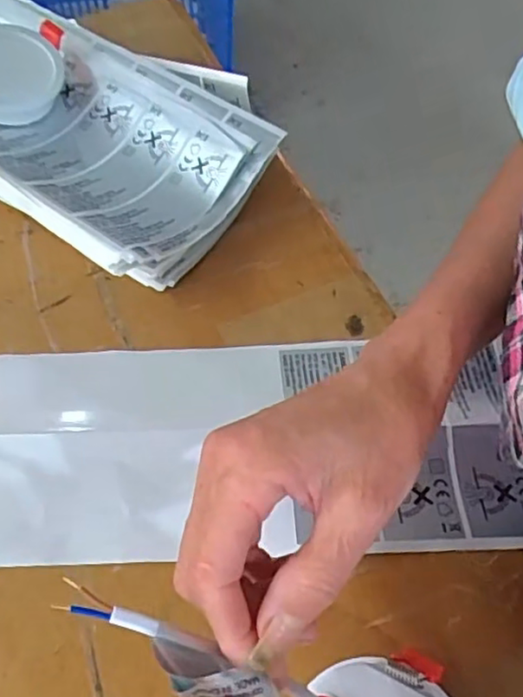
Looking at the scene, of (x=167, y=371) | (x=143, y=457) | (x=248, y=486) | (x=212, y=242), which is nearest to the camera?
(x=248, y=486)

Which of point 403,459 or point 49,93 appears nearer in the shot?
point 403,459

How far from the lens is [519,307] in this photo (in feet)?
0.79

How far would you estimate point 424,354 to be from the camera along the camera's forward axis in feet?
0.81

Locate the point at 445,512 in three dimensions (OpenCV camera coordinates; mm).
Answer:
(91, 81, 319)

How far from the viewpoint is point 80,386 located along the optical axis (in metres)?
0.35

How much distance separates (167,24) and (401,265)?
1.02m

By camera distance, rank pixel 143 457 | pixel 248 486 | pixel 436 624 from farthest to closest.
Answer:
pixel 143 457, pixel 436 624, pixel 248 486

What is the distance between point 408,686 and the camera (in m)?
0.25

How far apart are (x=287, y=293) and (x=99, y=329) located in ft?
0.38

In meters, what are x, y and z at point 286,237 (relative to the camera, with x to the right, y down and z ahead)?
(0.016, -0.073, 0.424)

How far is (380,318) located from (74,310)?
0.18 meters

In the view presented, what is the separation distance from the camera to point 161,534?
308mm

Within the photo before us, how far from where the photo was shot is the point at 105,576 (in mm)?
298

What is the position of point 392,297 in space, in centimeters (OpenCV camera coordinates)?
(28.7, -11.0, 142.9)

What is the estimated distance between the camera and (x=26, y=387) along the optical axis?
1.135 ft

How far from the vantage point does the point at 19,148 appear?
1.395 feet

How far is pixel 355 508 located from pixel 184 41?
48.7 centimetres

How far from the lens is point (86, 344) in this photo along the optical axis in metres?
0.37

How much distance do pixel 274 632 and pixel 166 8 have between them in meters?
0.54

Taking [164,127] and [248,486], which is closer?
[248,486]

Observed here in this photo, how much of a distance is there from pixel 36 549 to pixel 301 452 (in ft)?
0.54

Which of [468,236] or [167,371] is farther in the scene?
[167,371]
